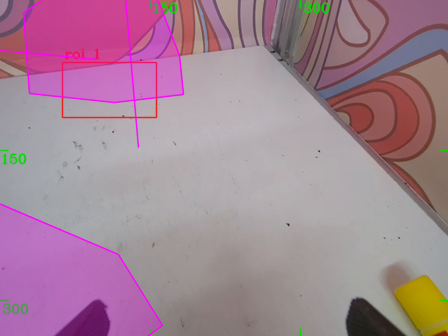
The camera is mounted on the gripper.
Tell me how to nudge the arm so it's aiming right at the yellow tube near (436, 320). right 5.4 inches, down 2.7 inches
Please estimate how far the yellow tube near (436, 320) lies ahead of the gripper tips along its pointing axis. about 1.7 inches
